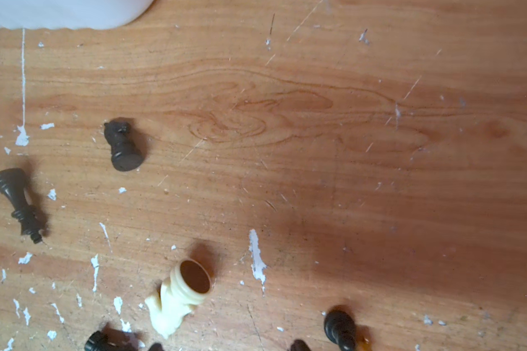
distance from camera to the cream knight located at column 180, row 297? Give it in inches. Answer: 5.8
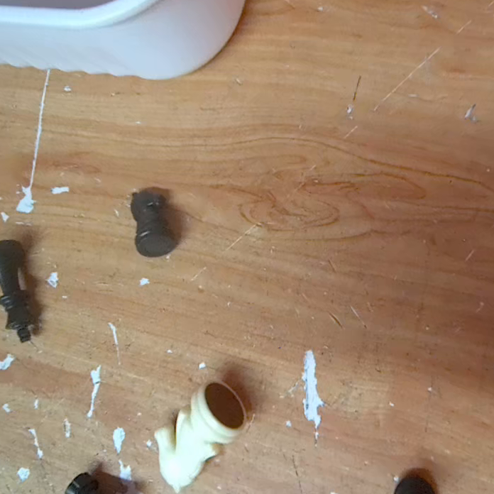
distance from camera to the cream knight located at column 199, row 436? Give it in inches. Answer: 7.5
